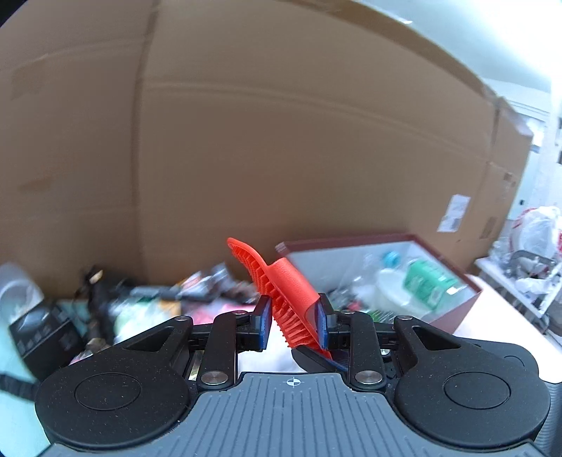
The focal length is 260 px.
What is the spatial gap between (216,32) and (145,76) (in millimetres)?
97

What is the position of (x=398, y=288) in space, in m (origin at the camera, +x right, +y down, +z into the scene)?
(0.178, 0.085, 0.403)

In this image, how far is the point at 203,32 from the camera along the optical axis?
0.725ft

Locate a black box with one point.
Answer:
(41, 333)

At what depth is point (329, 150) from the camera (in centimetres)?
34.3

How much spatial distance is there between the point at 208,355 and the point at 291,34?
0.338 m

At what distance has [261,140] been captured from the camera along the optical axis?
310mm

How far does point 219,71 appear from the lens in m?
0.252

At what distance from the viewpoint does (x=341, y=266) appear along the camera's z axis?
0.426m

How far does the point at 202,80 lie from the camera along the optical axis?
25.1cm

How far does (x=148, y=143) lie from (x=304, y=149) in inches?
7.88

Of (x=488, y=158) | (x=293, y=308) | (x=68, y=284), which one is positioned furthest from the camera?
(x=488, y=158)

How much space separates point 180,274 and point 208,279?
0.172ft

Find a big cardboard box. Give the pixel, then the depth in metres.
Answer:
(281, 140), 0.317 metres

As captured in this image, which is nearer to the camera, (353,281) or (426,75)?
(426,75)

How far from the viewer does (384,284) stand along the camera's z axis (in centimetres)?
39.8

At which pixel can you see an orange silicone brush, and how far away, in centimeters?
[281, 291], 15.0 centimeters

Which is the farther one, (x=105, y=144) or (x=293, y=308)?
(x=105, y=144)

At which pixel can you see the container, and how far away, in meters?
[470,281], 0.354 meters

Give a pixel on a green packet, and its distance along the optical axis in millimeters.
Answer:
[426,281], 362 millimeters

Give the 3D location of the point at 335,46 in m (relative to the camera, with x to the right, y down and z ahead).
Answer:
(0.059, -0.249, 0.273)

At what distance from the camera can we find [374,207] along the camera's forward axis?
0.418 m
